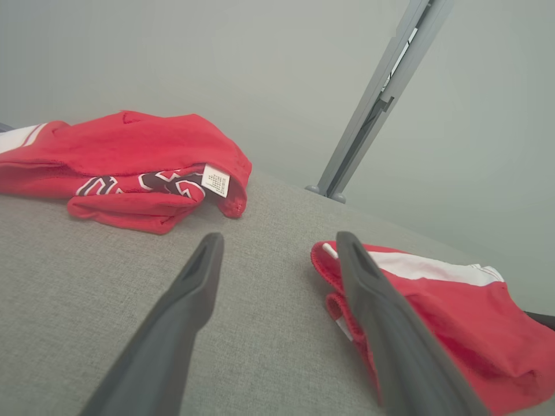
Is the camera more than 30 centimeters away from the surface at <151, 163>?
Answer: nope
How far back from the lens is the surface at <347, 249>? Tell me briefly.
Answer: The surface at <347, 249> sits 9.2 centimeters from the camera.
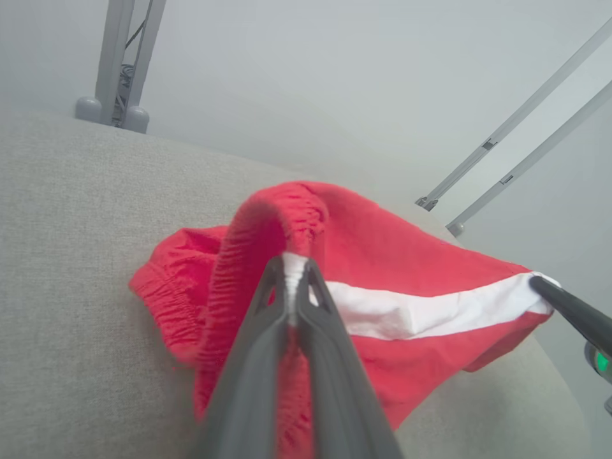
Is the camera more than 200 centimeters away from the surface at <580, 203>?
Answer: nope
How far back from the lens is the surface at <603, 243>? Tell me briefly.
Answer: The surface at <603, 243> sits 81.0 centimeters from the camera.
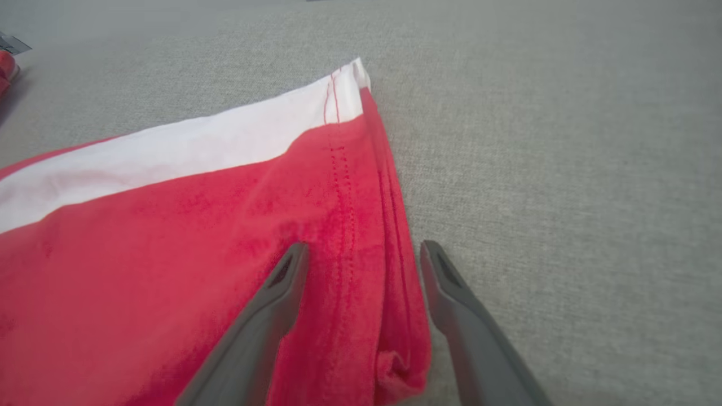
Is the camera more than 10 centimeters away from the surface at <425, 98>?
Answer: yep
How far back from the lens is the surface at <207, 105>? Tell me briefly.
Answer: The surface at <207, 105> sits 18.2 centimeters from the camera.
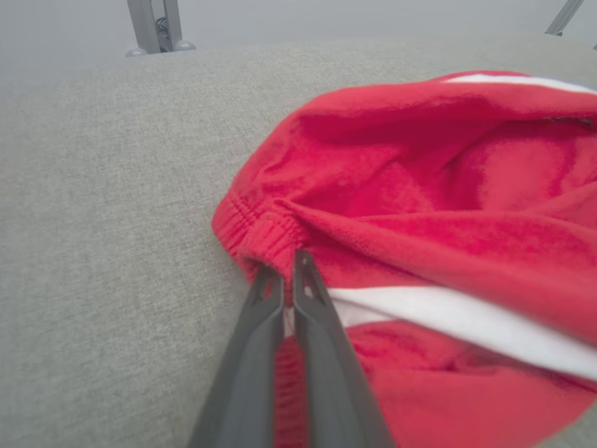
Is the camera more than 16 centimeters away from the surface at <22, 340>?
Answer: nope
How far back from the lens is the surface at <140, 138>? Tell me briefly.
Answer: The surface at <140, 138> sits 16.5 centimeters from the camera.
